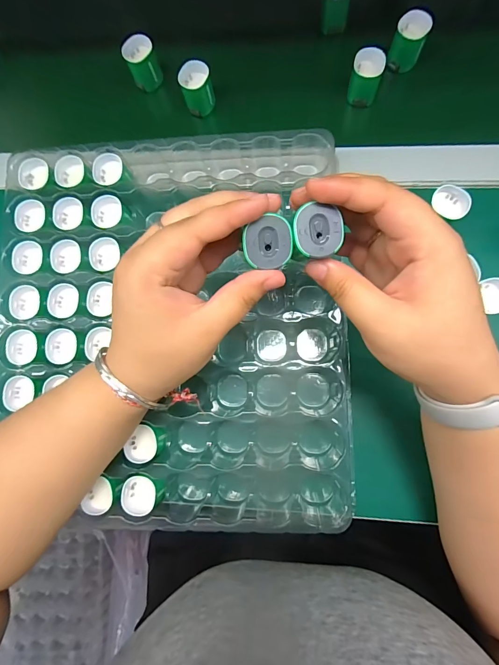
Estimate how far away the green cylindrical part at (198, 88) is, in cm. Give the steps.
Endpoints: (191, 59), (202, 117)
Real size ~ 5.9 cm
Size in pixels = sqrt((202 - 191)**2 + (117 - 59)**2) = 59 px
Focal length ~ 340 px
Distance from the camera = focal length * real size / size in pixels = 340 * 5.9 / 59 = 34.0 cm
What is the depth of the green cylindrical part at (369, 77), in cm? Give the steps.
Endpoints: (373, 47), (360, 107)
Real size ~ 5.9 cm
Size in pixels = sqrt((373 - 360)**2 + (107 - 47)**2) = 61 px
Distance from the camera = focal length * real size / size in pixels = 340 * 5.9 / 61 = 32.9 cm
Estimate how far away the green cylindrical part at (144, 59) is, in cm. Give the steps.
Endpoints: (130, 36), (157, 89)
Real size ~ 6.1 cm
Size in pixels = sqrt((157 - 130)**2 + (89 - 36)**2) = 59 px
Distance from the camera = focal length * real size / size in pixels = 340 * 6.1 / 59 = 35.2 cm
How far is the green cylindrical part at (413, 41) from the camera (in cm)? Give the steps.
Endpoints: (421, 9), (393, 72)
Real size ~ 6.6 cm
Size in pixels = sqrt((421 - 393)**2 + (72 - 9)**2) = 69 px
Distance from the camera = focal length * real size / size in pixels = 340 * 6.6 / 69 = 32.5 cm
